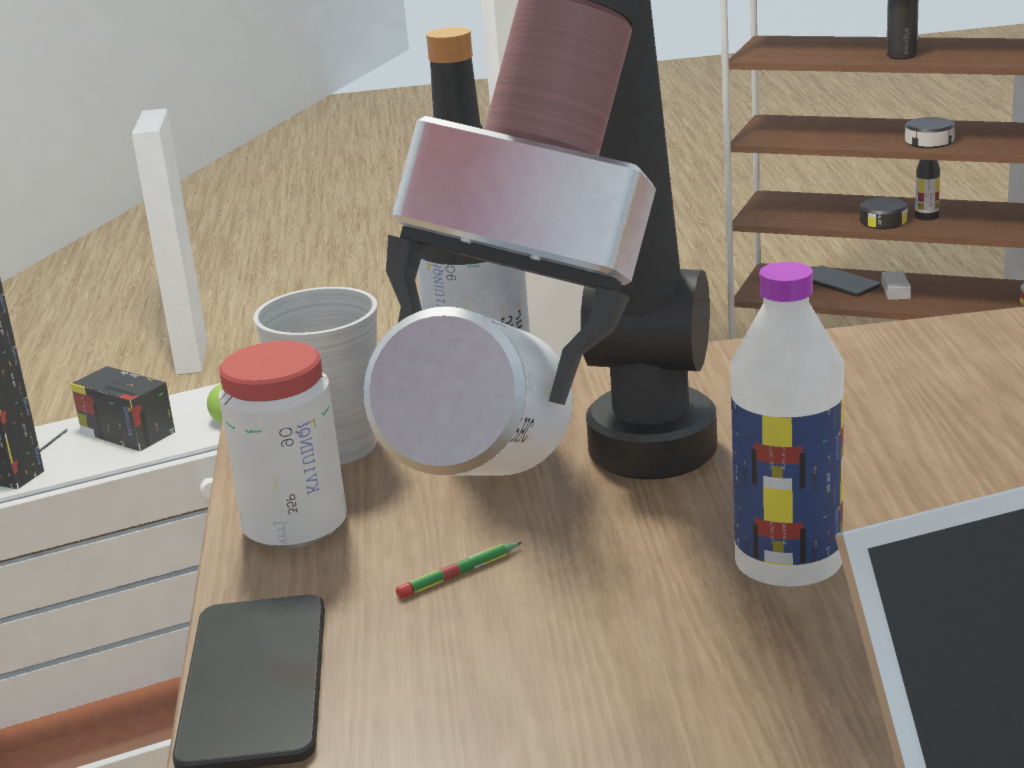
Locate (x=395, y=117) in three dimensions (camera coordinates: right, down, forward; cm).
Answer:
(-37.0, -84.6, 512.3)

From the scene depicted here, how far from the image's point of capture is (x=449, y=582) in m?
1.016

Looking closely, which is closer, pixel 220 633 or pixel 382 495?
pixel 220 633

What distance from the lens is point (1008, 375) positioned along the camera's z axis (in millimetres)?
1221

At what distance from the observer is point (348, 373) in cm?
114.1

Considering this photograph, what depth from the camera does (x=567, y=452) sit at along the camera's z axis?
1164 millimetres

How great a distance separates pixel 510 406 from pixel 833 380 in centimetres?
30.2

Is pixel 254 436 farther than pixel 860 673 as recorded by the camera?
Yes

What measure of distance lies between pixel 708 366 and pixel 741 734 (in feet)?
1.541

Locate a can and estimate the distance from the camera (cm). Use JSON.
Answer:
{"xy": [464, 395], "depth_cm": 70.1}

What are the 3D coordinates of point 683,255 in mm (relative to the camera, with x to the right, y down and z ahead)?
(405, -303, 3806)

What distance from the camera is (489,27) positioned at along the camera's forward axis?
2303 millimetres

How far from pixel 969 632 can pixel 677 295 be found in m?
0.437

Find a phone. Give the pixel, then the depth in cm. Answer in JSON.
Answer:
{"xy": [253, 684], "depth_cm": 91.8}

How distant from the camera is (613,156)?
996mm

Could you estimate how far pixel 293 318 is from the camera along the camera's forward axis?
1.194m

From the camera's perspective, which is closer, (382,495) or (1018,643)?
(1018,643)

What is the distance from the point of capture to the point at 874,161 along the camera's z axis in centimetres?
433.3

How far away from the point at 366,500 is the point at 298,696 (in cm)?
23.9
